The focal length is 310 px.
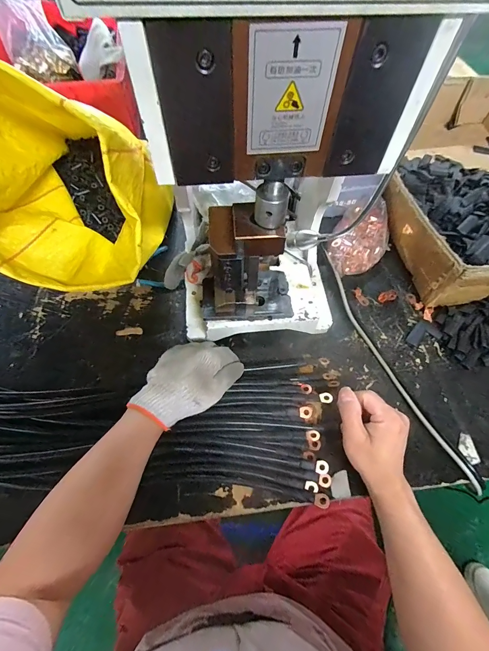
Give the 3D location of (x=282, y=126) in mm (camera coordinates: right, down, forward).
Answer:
(29, -152, 239)

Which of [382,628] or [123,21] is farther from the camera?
[382,628]

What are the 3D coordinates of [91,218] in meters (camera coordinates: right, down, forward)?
(-0.265, -0.186, 0.540)

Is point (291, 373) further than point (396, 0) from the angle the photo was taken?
Yes

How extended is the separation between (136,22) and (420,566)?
0.517 m

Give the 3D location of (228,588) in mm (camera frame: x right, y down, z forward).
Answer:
(-25, 402, 477)

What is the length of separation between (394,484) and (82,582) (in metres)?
0.358

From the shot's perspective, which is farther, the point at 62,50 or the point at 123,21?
the point at 62,50

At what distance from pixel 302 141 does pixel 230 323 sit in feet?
0.880

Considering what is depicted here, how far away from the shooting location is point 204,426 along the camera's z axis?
1.389ft

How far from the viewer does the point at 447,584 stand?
0.321 m

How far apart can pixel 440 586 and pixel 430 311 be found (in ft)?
1.246

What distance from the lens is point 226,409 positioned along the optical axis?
434 millimetres

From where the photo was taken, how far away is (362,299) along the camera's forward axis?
54.9 centimetres

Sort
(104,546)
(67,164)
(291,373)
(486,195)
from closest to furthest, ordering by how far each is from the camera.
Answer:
1. (104,546)
2. (291,373)
3. (67,164)
4. (486,195)

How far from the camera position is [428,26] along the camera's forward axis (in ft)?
0.641

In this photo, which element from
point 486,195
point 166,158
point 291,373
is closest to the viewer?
point 166,158

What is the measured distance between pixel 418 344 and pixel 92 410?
50.8 centimetres

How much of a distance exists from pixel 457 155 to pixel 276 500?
826 millimetres

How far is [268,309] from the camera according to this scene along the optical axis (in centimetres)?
46.8

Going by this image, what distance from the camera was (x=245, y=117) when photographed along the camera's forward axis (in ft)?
0.759

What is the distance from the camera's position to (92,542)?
335mm

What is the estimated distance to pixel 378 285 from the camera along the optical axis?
1.849 ft
